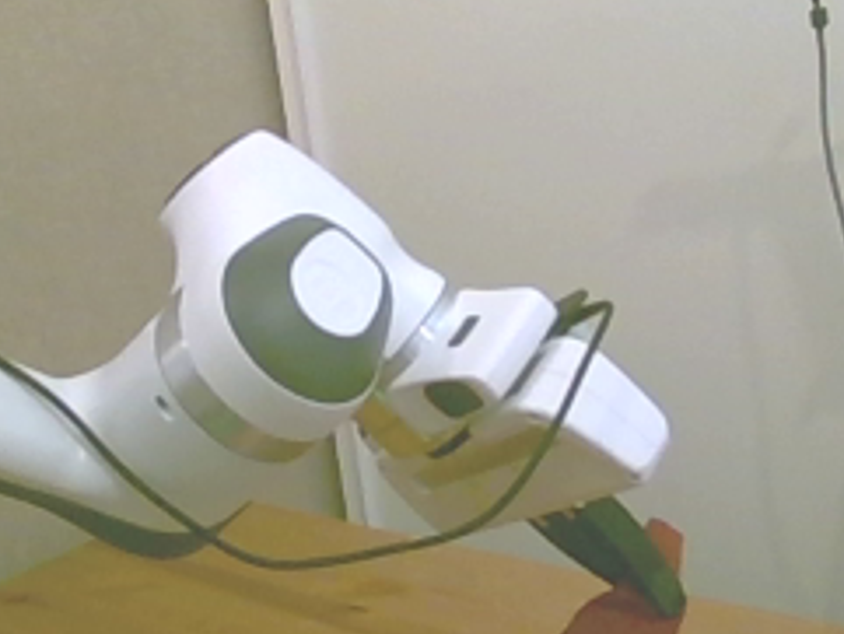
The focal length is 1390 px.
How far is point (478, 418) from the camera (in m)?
0.677
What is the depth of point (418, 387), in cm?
67.2
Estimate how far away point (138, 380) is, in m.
0.624
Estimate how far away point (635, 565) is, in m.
0.736
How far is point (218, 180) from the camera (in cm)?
65.7
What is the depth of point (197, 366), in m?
0.597
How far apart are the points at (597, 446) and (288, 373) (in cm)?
15.7
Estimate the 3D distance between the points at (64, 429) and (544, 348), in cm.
22.9
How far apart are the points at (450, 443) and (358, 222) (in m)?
0.123
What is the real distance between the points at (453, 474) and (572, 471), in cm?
9.5
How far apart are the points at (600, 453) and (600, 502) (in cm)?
7.7
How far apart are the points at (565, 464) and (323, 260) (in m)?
0.163
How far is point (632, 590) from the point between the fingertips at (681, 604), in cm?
3.0
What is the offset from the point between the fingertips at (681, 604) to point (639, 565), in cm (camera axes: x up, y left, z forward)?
2.5, 2.7, -2.4
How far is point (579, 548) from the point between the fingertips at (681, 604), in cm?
6.6
